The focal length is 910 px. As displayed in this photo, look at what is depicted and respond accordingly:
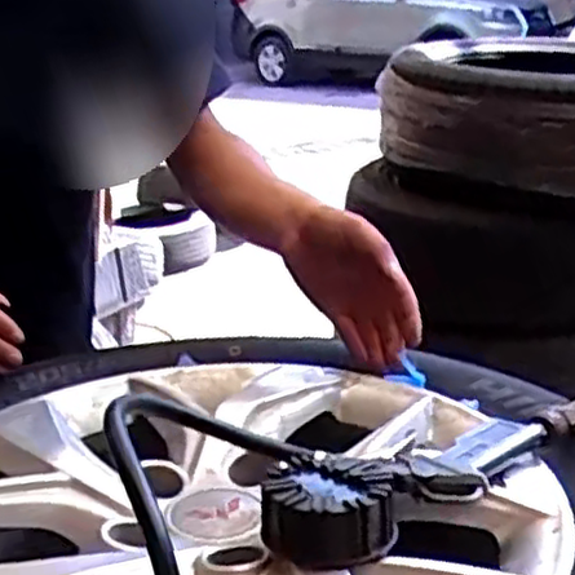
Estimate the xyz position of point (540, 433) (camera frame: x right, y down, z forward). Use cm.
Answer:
(17.2, 9.9, 61.7)

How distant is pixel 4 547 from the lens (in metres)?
0.58

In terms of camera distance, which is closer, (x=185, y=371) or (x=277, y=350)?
(x=185, y=371)

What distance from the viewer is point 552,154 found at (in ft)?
4.98

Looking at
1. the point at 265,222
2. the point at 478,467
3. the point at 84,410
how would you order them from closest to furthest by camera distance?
the point at 478,467 → the point at 84,410 → the point at 265,222

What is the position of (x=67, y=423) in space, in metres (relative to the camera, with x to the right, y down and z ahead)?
(-0.179, 0.110, 0.731)

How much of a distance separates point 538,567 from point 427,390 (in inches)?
9.42

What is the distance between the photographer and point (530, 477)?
0.62 meters

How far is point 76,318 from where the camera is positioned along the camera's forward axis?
131.8 cm

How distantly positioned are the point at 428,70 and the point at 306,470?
1265mm

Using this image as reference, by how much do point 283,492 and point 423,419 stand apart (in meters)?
0.22

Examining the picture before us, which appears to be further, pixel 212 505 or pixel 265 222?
pixel 265 222

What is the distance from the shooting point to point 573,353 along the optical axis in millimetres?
1698

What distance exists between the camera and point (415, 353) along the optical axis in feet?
2.55

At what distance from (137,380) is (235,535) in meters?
0.25

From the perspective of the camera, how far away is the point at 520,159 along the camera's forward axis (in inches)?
60.47

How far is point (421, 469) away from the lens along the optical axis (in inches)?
21.78

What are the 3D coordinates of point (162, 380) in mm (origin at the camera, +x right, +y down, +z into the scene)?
(-109, 81, 784)

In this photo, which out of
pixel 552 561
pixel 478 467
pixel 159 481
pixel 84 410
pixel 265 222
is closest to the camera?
pixel 552 561

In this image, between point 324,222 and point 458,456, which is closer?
point 458,456

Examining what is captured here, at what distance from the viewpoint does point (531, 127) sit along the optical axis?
1.52 metres

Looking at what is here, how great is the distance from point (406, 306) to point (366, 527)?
0.32 m

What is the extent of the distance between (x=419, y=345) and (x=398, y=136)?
3.082 ft
